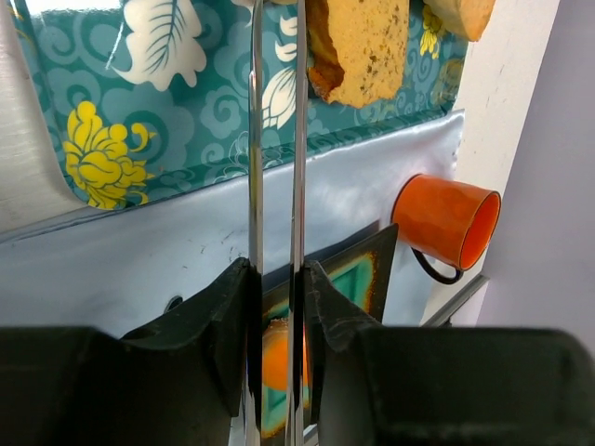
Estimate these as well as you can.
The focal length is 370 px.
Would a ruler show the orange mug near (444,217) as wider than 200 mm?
no
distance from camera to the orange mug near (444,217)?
Maybe 36.6 cm.
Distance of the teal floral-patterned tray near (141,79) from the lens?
The depth is 17.7 cm.
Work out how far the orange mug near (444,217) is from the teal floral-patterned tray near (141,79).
I'd say 30.3 cm.
